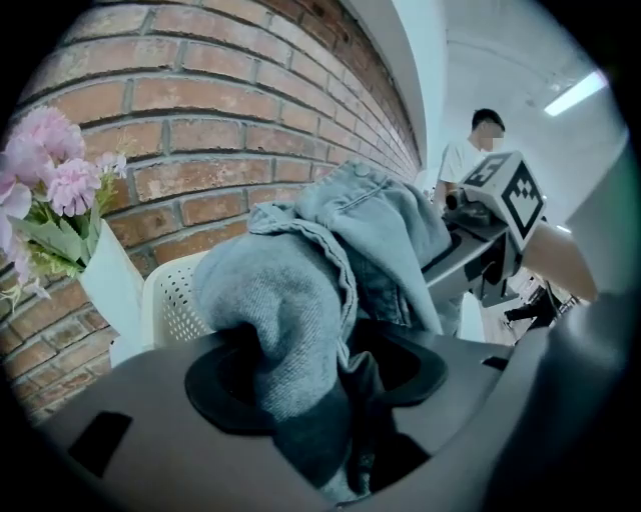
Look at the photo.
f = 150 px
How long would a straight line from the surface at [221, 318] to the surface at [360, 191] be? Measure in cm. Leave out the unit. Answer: 12.5
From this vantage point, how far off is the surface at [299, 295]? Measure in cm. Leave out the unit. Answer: 6.9
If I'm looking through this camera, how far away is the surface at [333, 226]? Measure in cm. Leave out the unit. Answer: 10.0
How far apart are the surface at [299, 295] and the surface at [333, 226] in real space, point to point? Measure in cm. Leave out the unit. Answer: 5.2
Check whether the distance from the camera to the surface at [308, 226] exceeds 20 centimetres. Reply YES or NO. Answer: NO
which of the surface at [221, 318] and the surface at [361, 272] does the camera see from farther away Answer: surface at [361, 272]
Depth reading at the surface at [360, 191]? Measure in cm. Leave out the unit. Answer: 11.2
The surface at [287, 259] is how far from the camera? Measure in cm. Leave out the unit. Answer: 7.5
